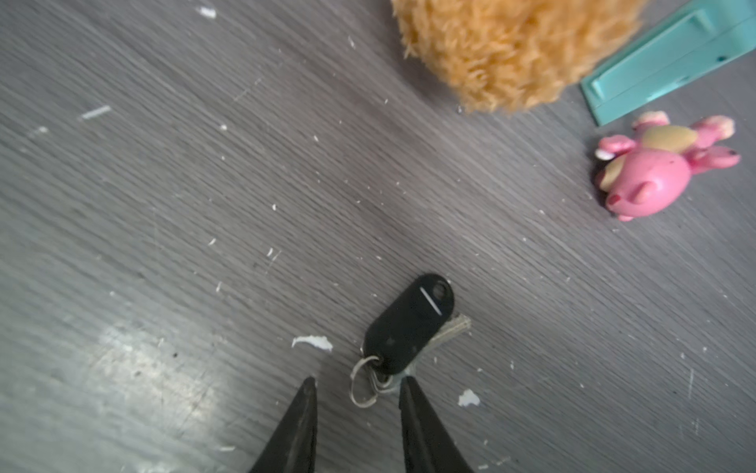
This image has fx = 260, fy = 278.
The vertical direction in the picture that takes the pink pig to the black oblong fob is down.
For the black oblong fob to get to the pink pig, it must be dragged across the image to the right.
